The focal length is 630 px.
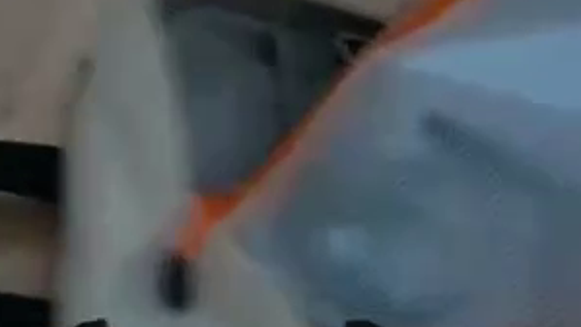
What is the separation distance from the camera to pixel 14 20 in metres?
0.291

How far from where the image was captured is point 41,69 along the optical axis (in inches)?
11.13

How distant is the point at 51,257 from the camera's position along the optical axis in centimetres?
23.0

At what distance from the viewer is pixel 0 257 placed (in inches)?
8.67
